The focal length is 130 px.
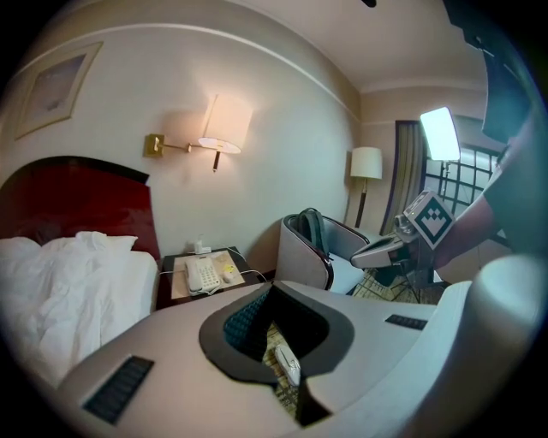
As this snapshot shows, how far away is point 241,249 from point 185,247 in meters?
0.44

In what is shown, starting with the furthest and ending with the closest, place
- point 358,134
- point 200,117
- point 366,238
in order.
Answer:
point 358,134, point 366,238, point 200,117

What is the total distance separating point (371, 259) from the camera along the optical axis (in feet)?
0.59

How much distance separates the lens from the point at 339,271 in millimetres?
959

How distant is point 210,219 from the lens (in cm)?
83.8

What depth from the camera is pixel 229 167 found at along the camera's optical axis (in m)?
0.82

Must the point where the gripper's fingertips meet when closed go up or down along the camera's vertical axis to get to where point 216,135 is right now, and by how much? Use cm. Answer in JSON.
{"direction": "up", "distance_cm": 43.2}

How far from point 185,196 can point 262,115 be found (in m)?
0.79

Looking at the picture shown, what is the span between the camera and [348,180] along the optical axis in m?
1.74

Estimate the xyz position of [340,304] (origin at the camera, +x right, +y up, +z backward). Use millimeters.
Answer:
(42, -54, -64)

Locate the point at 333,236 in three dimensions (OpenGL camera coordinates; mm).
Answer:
(662, -211, -1264)

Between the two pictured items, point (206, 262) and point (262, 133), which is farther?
point (262, 133)

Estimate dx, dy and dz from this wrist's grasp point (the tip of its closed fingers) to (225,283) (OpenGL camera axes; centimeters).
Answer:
(-23.1, -28.6, -48.1)

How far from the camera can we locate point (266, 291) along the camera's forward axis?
0.305 ft

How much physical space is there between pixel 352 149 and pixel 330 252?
1.54 m

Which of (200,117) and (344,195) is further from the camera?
(344,195)

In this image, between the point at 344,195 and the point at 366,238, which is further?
the point at 344,195

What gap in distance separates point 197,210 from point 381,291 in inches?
79.76

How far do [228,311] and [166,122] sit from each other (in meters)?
0.94

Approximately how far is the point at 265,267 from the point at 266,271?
63mm

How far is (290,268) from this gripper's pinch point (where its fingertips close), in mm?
895

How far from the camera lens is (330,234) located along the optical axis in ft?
4.22

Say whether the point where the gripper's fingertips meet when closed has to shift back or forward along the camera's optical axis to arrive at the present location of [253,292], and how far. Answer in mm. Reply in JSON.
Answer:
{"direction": "back", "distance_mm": 22}

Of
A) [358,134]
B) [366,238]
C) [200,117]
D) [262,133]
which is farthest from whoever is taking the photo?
[358,134]

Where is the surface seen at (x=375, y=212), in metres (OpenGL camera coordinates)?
(1.592, 0.057, -1.645)

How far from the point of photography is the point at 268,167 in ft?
3.19

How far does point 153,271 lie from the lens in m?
0.55
